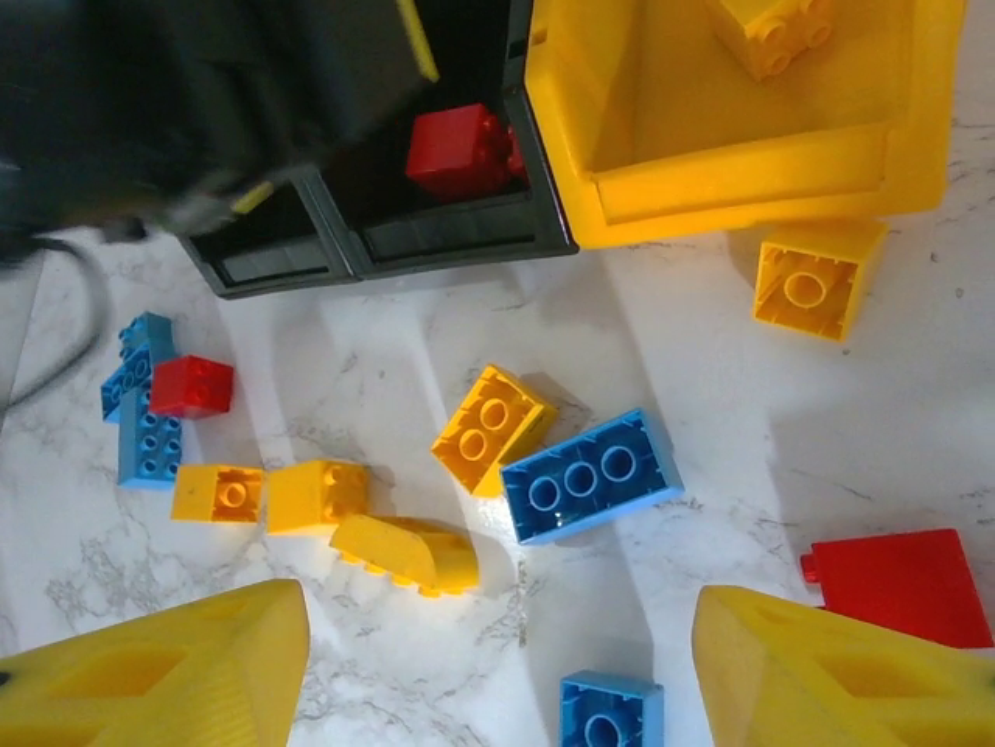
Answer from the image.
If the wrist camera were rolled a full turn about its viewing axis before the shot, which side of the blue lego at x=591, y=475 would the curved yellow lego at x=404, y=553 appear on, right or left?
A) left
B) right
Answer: A
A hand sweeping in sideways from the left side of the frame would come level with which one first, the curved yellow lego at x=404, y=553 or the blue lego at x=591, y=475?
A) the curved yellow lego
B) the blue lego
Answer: A
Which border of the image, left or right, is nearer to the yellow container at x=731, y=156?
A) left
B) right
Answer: B
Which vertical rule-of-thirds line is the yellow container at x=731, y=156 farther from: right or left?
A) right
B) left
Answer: B
